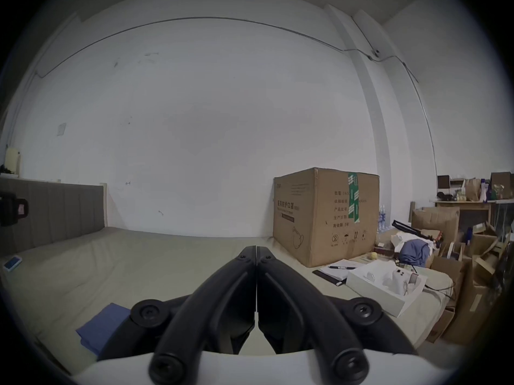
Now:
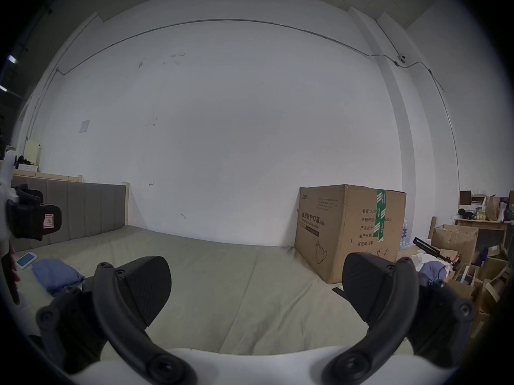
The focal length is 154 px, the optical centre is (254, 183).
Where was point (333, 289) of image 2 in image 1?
[313, 271]
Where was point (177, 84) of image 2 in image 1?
[151, 83]
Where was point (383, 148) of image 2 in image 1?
[356, 138]
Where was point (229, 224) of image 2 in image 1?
[206, 217]
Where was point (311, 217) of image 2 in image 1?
[286, 204]
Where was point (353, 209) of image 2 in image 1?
[325, 191]
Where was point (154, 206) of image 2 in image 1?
[132, 205]
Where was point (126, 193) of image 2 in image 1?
[104, 194]
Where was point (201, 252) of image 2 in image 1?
[179, 246]
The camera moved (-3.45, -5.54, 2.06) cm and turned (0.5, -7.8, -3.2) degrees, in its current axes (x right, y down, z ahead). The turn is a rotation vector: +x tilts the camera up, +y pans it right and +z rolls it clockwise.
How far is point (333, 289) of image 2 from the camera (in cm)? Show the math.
Match in image 1: (313, 271)
Lens distortion: too large to triangulate
Depth ≈ 54.3 cm
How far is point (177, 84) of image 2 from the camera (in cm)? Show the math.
Match in image 1: (151, 83)
Lens distortion: too large to triangulate
Depth ≈ 121.0 cm
